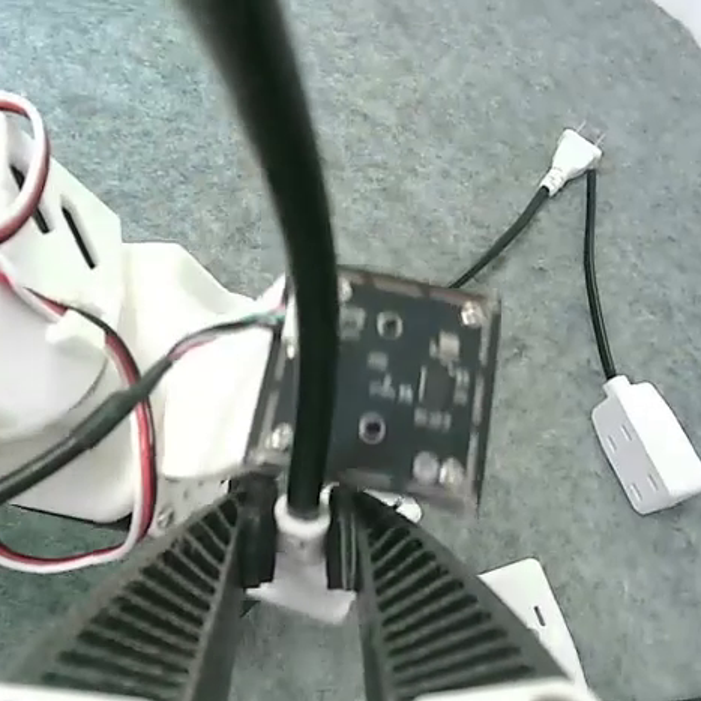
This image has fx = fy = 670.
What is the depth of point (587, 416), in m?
0.30
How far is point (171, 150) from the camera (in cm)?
31.3
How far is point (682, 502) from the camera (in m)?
0.29
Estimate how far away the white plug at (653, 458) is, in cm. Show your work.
Real size ≈ 5.6 cm
Endpoints: (611, 379), (677, 503)
Apparent size = √((677 − 611)² + (503 − 379)²) = 140 px
Depth = focal length × real size ÷ apparent size = 670 × 5.6 ÷ 140 = 26.8 cm
